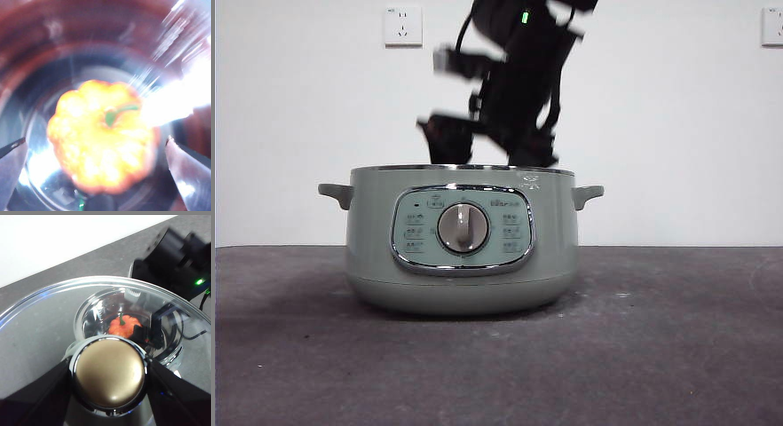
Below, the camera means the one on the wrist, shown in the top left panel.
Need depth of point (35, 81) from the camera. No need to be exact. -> 20 cm.
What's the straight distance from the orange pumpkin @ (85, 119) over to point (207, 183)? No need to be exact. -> 8 cm.
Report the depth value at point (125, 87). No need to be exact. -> 14 cm.
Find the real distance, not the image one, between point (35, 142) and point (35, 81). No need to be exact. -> 6 cm.
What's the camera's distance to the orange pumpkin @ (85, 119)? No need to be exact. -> 13 cm.
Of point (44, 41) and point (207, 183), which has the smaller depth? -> Point (207, 183).
